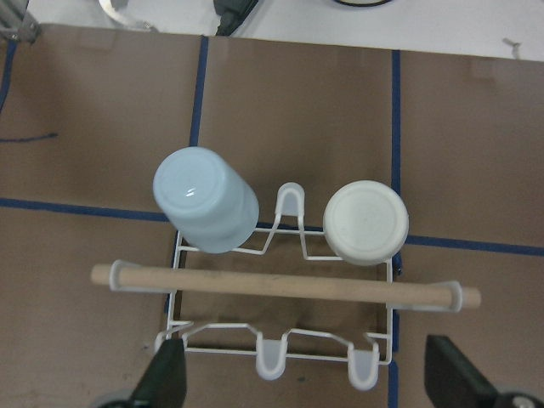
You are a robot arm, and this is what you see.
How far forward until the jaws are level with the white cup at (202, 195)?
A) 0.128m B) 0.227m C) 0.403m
A
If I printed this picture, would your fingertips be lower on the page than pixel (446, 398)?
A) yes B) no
B
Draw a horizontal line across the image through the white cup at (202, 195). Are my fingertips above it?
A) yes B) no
B
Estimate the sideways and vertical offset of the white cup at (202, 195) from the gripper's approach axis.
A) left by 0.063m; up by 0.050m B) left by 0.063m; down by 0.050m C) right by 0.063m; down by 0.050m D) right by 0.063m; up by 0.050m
A
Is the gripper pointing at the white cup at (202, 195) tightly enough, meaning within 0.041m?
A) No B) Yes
A
